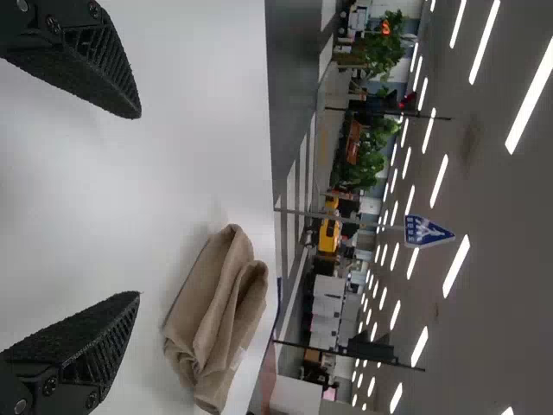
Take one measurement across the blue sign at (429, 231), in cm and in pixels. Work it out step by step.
True size ≈ 45.0 cm
Edges: (404, 231), (450, 231)
Apparent size = 450 - 404 = 46 px
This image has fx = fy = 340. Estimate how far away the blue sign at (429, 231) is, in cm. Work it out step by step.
Distance = focal length * true size / apparent size = 340 * 45.0 / 46 = 332.6 cm
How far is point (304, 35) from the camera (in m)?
4.76
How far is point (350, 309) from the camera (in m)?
9.99
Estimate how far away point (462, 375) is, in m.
4.43
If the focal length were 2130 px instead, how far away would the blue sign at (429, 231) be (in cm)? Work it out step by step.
Distance = focal length * true size / apparent size = 2130 * 45.0 / 46 = 2083.7 cm
